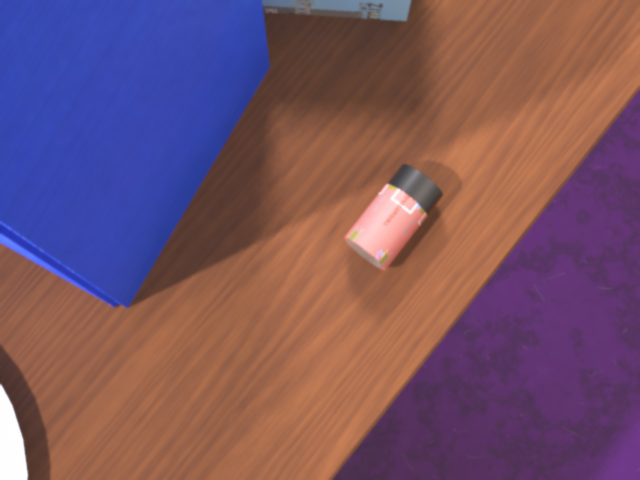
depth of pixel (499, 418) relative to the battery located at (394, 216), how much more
Pixel (499, 418) sits 95 centimetres further back.

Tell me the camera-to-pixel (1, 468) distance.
Estimated at 75 centimetres.

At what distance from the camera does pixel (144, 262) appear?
I'd estimate 76 centimetres.

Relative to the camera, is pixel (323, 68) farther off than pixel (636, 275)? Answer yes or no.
No

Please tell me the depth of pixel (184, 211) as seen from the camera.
The depth is 79 centimetres.

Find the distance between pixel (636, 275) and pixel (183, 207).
Around 110 centimetres.

